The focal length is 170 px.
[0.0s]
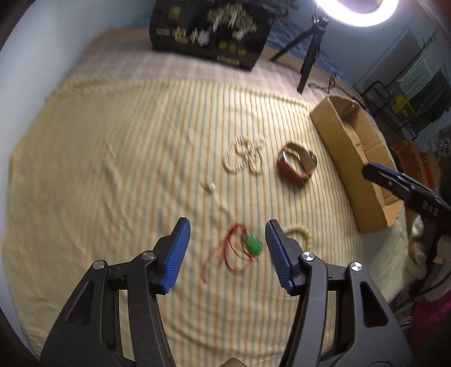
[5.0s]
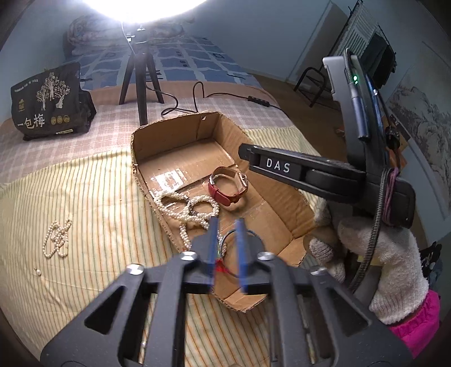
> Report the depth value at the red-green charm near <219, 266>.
19.8 cm
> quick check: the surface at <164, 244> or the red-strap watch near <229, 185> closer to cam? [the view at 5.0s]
the surface at <164, 244>
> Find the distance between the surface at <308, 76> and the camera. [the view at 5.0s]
165.8 cm
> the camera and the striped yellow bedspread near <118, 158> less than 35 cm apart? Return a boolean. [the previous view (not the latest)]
true
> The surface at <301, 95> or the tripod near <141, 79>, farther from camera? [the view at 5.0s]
the surface at <301, 95>
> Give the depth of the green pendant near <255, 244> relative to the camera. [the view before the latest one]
18.5 cm
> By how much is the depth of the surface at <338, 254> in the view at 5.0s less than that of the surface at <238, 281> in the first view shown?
6.0 cm
